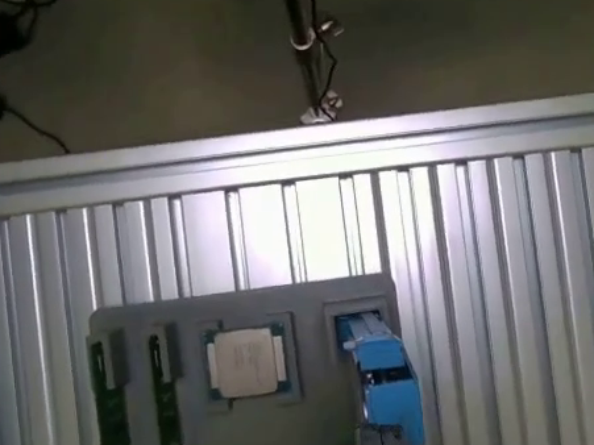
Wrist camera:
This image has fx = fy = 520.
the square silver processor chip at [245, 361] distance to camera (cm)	32.7
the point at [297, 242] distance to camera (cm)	35.5
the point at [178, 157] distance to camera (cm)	36.4
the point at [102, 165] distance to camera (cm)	36.8
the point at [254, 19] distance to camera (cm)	123.1
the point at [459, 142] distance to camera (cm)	35.1
